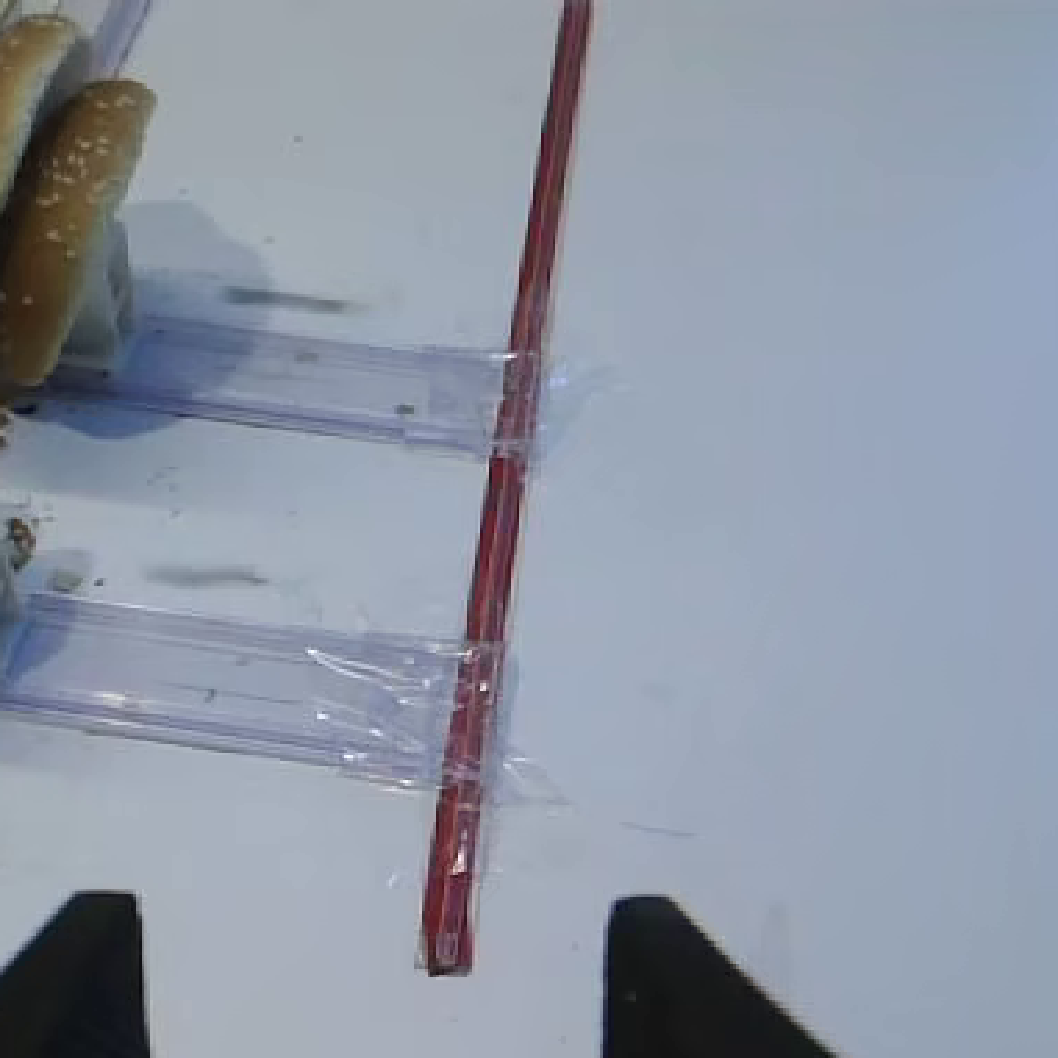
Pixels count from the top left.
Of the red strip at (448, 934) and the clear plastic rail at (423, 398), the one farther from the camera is the clear plastic rail.
